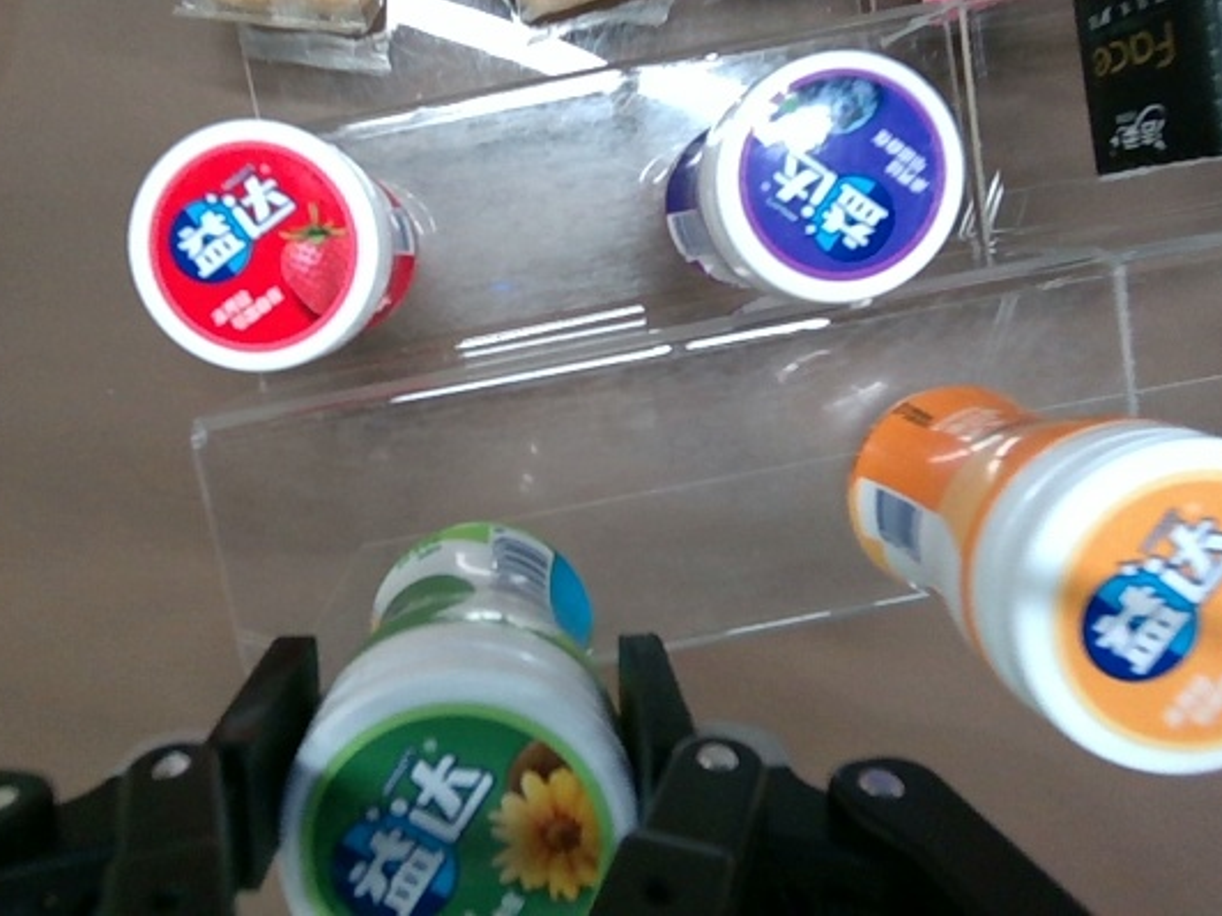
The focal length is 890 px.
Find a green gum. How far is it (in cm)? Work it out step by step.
Position in the image: (456, 790)
Endpoints: (314, 720), (613, 720)
Apparent size = 613 - 314 = 299 px
Physical size ≈ 4.3 cm
Depth = focal length * physical size / apparent size = 890 * 4.3 / 299 = 12.8 cm
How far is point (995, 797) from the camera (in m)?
0.38
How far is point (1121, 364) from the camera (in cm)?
21.7
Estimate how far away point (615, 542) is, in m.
0.22
